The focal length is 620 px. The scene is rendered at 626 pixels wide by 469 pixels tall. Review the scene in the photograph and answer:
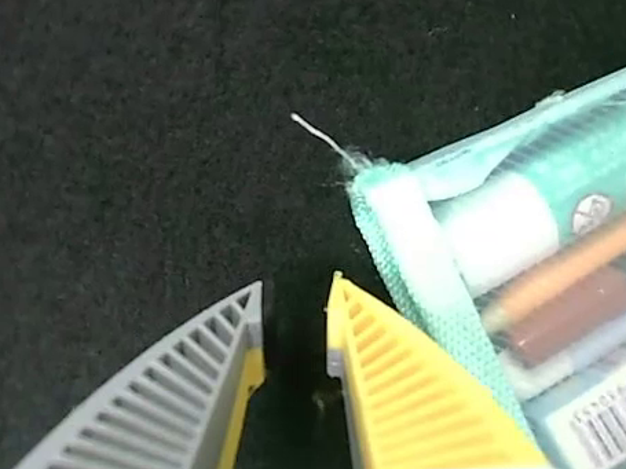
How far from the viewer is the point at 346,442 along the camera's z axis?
0.137 m

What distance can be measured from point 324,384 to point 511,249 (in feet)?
0.160

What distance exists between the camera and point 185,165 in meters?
0.138

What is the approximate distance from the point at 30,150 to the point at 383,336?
0.282ft

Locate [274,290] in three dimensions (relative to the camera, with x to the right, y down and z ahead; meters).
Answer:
(-0.008, 0.012, 0.138)

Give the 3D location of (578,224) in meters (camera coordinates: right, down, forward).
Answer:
(0.055, -0.002, 0.131)

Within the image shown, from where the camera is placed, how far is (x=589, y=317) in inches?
5.24

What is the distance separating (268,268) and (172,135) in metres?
0.037

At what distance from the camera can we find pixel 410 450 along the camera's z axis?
8.9 centimetres

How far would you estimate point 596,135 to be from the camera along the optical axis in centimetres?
13.3

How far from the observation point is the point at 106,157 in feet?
0.449

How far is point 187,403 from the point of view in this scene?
0.094 m

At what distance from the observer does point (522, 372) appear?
0.133 metres

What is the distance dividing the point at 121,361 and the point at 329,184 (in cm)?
5.9

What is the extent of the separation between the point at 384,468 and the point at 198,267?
6.6 cm

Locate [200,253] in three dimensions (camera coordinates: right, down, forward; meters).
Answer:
(-0.025, 0.004, 0.137)

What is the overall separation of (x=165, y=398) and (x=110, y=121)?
6.9 centimetres

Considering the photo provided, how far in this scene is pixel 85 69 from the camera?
0.138 m
